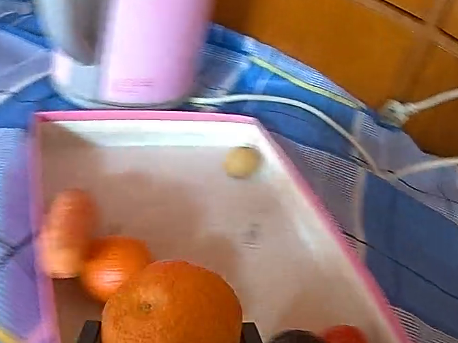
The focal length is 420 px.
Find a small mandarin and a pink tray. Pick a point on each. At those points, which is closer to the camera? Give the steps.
Small mandarin: pixel (116, 266), depth ≈ 20.1 cm
Pink tray: pixel (336, 239), depth ≈ 26.5 cm
Compare the depths: 20.1 < 26.5
Answer: small mandarin
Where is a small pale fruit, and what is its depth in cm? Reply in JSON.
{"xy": [242, 161], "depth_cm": 32.0}
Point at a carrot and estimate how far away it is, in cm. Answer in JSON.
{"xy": [68, 241], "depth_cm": 20.0}
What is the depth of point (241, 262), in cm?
26.5
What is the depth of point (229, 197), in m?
0.309
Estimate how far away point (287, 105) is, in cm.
45.6
